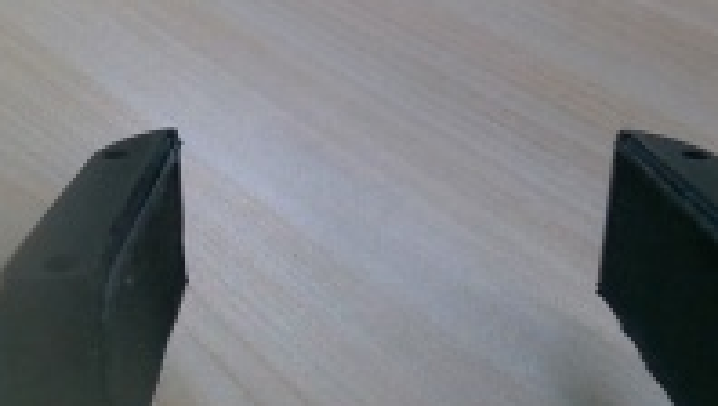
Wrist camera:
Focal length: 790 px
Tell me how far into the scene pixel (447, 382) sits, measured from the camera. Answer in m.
0.129m

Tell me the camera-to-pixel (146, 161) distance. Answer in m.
0.091m

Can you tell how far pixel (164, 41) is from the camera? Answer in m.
0.172m

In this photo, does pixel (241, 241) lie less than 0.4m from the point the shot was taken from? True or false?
true

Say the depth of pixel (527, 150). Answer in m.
0.147m

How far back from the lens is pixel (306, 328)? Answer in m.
0.136m

